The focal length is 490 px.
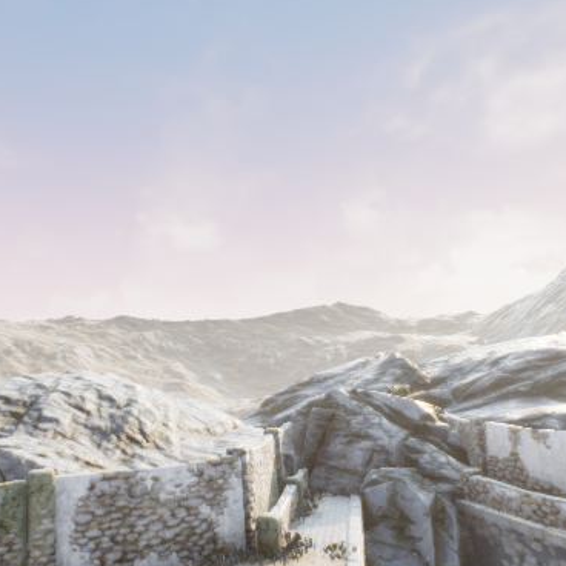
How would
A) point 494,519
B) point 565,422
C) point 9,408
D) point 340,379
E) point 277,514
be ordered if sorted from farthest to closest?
1. point 340,379
2. point 565,422
3. point 9,408
4. point 494,519
5. point 277,514

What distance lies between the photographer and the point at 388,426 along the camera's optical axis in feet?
76.3

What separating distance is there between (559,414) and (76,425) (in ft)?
73.8

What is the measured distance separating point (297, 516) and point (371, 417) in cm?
686

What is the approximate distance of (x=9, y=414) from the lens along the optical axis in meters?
20.2

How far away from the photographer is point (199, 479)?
14505 mm

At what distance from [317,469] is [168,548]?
38.1 ft

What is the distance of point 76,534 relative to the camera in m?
12.6

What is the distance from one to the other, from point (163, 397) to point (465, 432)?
56.4ft

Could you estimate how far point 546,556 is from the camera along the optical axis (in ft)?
53.3

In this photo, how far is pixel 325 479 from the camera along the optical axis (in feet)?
76.8

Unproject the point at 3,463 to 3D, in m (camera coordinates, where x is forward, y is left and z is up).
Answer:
(14.45, 8.83, -5.78)

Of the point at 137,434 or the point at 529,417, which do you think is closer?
the point at 137,434

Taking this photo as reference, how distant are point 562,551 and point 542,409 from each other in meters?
10.5

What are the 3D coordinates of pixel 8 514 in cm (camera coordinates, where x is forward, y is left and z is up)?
(1203, 727, -618)

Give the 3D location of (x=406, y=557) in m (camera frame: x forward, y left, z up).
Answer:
(19.06, -4.73, -10.81)

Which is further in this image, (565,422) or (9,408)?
(565,422)

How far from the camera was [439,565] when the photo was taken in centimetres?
1876

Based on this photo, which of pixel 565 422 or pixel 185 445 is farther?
pixel 565 422

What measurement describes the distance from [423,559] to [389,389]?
11.6 m

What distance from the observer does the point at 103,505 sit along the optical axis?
43.1ft

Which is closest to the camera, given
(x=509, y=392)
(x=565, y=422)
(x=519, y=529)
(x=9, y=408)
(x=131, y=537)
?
(x=131, y=537)

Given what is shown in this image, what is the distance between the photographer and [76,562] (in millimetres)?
12491
